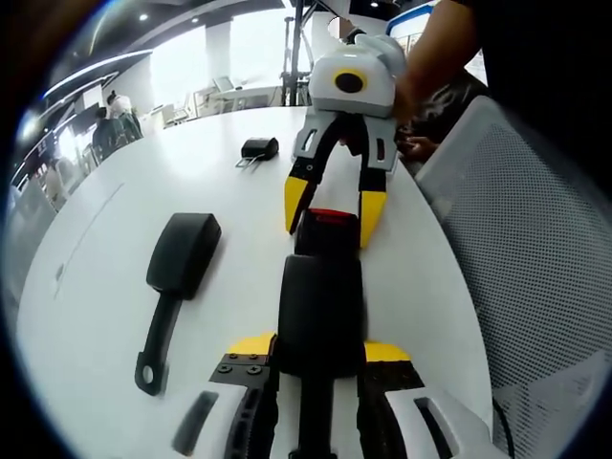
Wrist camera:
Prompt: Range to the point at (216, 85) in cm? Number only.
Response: 142.6

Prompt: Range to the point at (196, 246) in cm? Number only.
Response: 14.0

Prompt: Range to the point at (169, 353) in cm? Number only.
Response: 10.6

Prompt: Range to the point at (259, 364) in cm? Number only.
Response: 7.6

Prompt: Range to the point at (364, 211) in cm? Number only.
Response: 16.2

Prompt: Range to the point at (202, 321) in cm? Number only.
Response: 12.6

